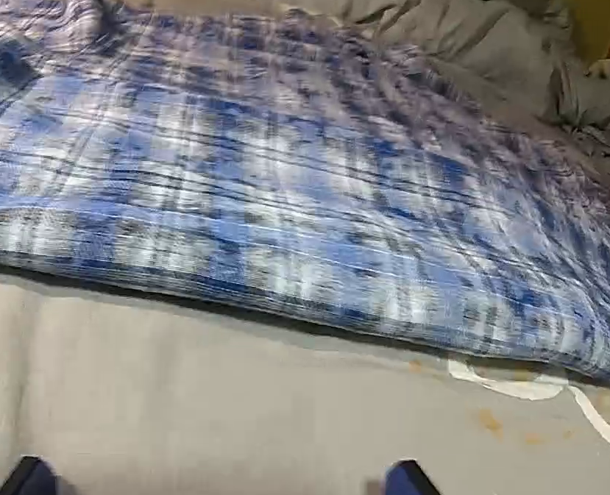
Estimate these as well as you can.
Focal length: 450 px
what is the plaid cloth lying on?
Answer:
it's lying on a pale grey-beige fabric surface.
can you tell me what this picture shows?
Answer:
a close view of a blue and white plaid cloth spread over a pale fabric surface, with some rumpled greyish cloth behind it and two dark gripper tips at the bottom edge.
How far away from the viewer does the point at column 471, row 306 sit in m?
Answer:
approximately 0.167 m
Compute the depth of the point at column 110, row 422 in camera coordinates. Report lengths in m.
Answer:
approximately 0.101 m
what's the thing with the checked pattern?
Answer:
a piece of plaid fabric
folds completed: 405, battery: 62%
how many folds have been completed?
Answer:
405 folds
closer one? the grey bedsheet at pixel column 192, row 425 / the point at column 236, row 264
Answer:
the grey bedsheet at pixel column 192, row 425
